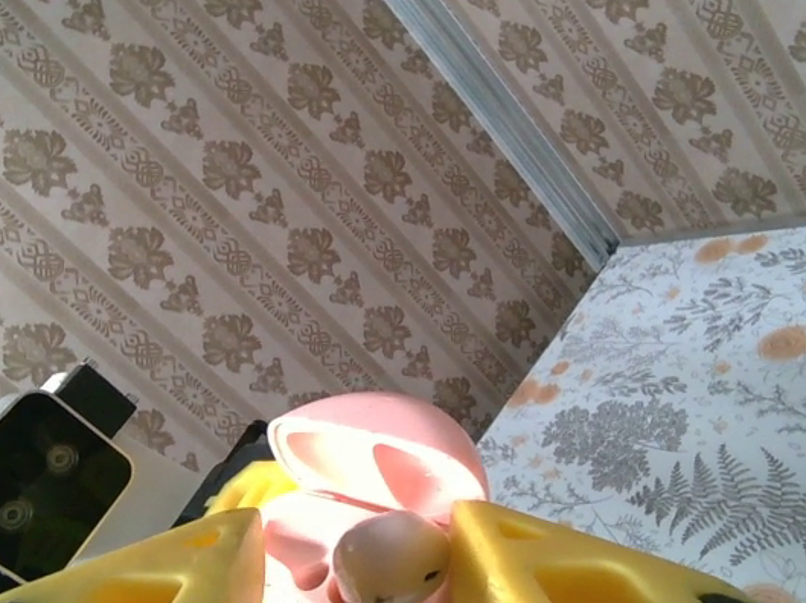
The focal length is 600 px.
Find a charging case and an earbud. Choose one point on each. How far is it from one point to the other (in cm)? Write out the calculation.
Charging case: pixel (369, 453), depth ≈ 10.6 cm
Earbud: pixel (389, 559), depth ≈ 8.9 cm
Offset in the image plane ≈ 1.2 cm
Depth offset = 10.6 − 8.9 = 1.7 cm
Straight-line distance = √(offset in the image plane² + depth offset²) = √(1.2² + 1.7²) = 2.1 cm
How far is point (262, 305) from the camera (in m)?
0.69
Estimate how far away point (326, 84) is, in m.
0.72
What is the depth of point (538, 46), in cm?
70.3
